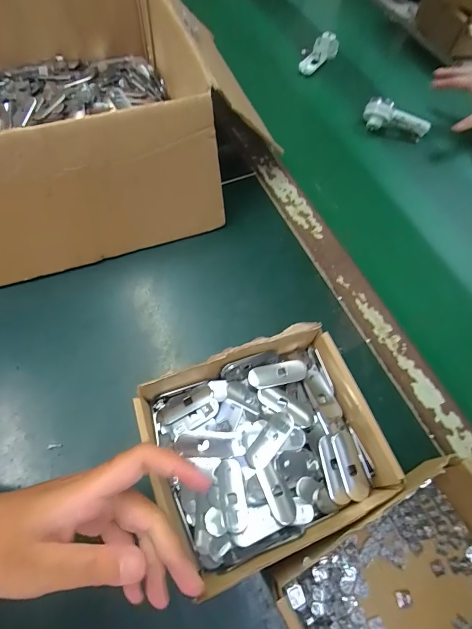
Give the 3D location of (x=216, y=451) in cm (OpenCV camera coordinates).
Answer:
(-1.6, 11.1, 28.8)

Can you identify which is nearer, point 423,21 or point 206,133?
point 206,133

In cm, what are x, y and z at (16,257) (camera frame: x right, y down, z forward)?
(-21.4, -5.6, 34.8)

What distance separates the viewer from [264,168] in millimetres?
459

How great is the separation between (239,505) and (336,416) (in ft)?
0.340

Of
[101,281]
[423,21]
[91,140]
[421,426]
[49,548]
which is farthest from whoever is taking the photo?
[423,21]

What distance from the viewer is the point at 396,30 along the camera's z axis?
2.306ft

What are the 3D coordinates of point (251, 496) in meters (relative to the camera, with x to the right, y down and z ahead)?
(0.012, 0.139, 0.272)

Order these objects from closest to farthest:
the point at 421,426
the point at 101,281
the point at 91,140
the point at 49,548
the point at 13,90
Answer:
the point at 49,548 → the point at 91,140 → the point at 421,426 → the point at 101,281 → the point at 13,90

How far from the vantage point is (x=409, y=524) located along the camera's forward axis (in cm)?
28.4

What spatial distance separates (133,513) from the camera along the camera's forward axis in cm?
21.3

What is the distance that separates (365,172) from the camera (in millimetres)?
555

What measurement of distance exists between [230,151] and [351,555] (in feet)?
1.475

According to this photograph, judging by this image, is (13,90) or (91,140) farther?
(13,90)

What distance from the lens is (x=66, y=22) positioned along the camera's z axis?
45.5 centimetres

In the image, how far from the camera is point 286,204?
434mm

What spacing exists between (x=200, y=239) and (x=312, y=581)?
0.330 meters

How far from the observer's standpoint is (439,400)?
0.334m

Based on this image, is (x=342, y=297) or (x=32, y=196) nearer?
(x=32, y=196)

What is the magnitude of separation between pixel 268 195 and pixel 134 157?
176mm

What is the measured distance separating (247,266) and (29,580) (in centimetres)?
30.5

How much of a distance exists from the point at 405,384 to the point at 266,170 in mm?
304

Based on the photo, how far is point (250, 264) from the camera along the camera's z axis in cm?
39.3
